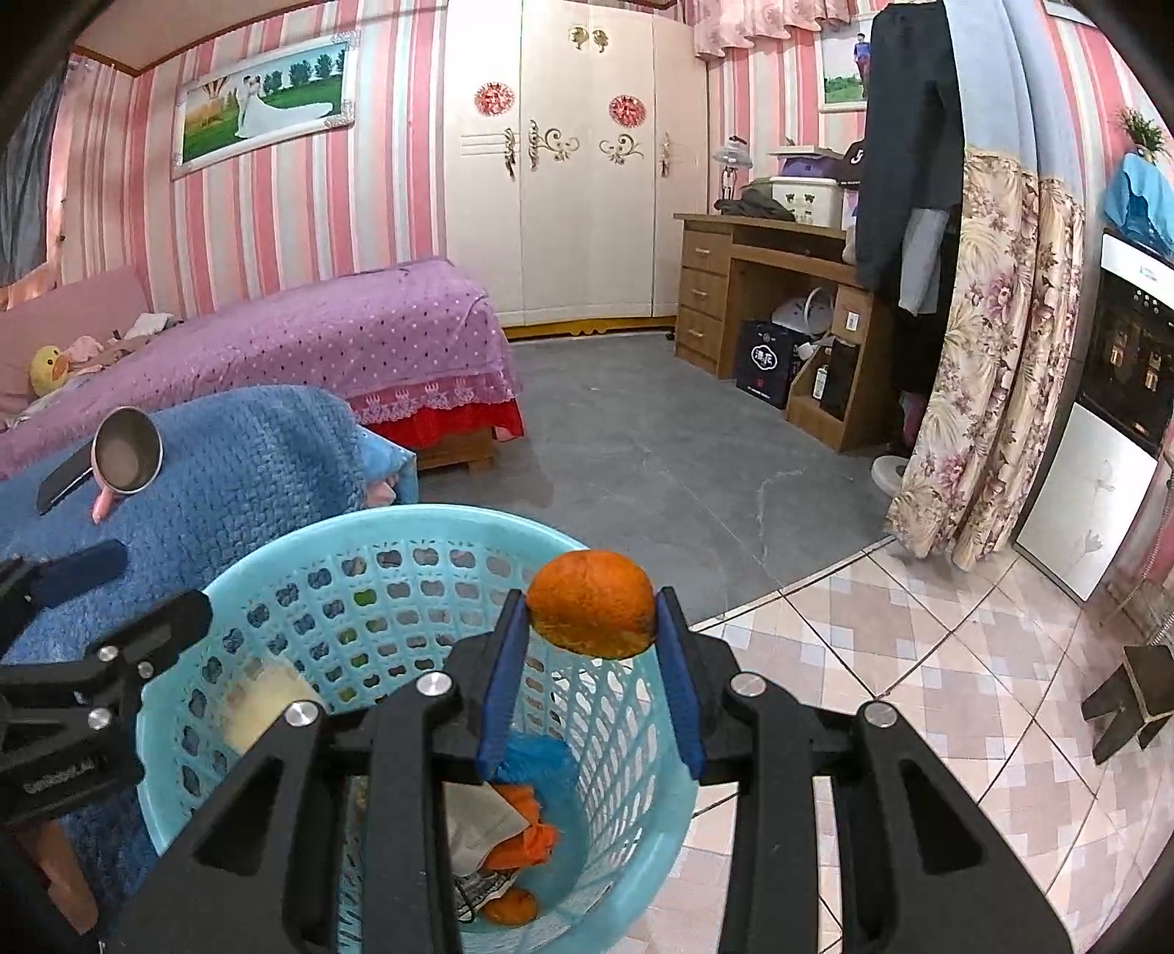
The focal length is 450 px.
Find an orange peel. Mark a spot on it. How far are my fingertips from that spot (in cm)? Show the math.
Where the fingertips would meet: at (593, 606), depth: about 12.9 cm
Orange peel: at (591, 602), depth: about 10.7 cm
Forward = object depth - fingertip depth = 10.7 - 12.9 = -2.2 cm
Right of the fingertips: about -0.1 cm
Down from the fingertips: about -0.7 cm
Distance = sqrt(forward^2 + right^2 + down^2) = sqrt((-2.2)^2 + (-0.1)^2 + (-0.7)^2) = 2.3 cm
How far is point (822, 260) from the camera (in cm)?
121.5
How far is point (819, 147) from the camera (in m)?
1.333
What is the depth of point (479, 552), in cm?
24.8
